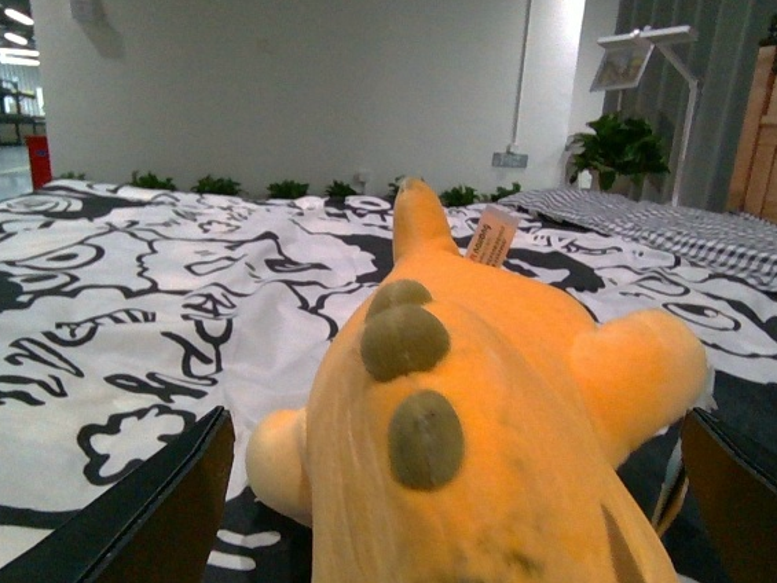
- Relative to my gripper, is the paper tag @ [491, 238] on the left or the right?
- Right.
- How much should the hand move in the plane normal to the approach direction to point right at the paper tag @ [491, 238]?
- Right 3.7 cm, then down 5.0 cm.
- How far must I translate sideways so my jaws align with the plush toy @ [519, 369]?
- Right 2.1 cm.
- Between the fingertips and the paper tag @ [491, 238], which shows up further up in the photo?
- The paper tag @ [491, 238].
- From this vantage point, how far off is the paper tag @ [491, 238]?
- 30.3 cm.
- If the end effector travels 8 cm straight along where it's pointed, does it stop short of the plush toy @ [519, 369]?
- No.
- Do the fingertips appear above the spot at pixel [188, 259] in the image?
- No.
